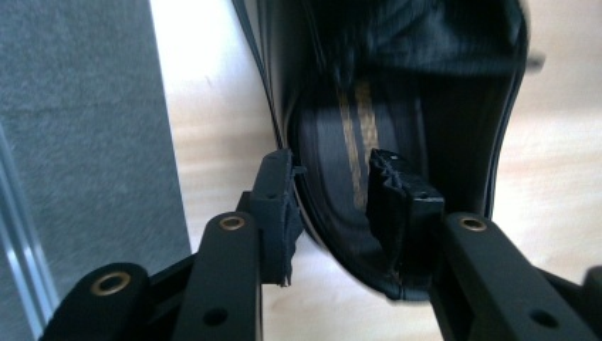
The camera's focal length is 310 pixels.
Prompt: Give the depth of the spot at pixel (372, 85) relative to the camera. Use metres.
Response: about 0.176 m

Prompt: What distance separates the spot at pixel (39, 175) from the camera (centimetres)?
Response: about 77.2 cm

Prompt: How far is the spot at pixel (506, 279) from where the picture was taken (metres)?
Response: about 0.056 m

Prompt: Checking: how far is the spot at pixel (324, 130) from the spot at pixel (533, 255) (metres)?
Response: about 0.197 m

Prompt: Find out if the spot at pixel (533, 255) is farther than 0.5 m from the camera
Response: nope

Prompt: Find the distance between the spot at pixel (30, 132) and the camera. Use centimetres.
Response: about 75.6 cm

